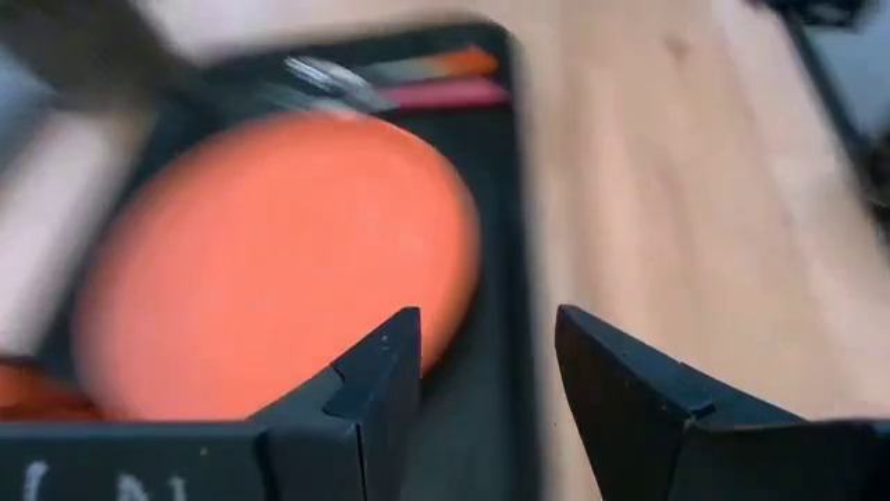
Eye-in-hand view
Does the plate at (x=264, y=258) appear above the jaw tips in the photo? Yes
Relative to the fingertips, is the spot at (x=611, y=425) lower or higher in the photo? Lower
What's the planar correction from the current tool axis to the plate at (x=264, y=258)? Left 141 mm, down 55 mm
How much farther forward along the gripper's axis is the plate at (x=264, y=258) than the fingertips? 200 mm
